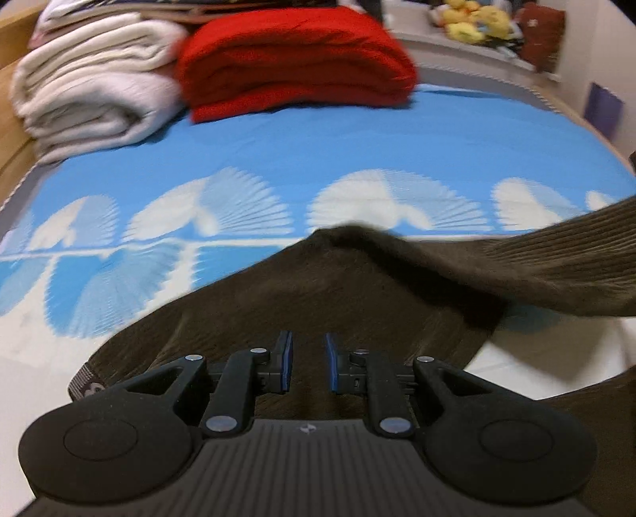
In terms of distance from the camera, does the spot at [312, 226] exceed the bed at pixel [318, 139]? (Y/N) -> N
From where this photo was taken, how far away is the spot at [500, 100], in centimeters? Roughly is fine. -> 75 centimeters
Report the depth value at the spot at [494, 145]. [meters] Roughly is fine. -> 0.55 meters
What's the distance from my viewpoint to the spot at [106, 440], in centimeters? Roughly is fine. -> 5 centimeters
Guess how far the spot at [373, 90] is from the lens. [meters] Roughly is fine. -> 0.61 meters
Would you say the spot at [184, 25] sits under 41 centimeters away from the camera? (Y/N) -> N
